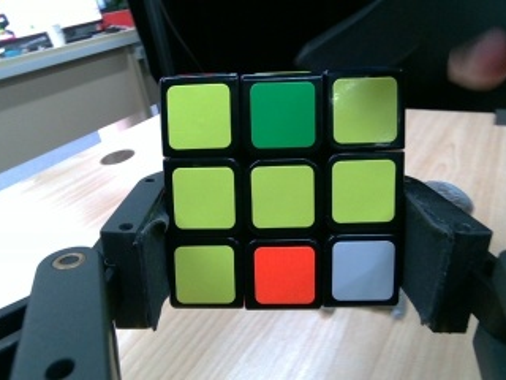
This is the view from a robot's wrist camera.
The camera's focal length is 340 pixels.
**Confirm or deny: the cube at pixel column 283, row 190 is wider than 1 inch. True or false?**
True

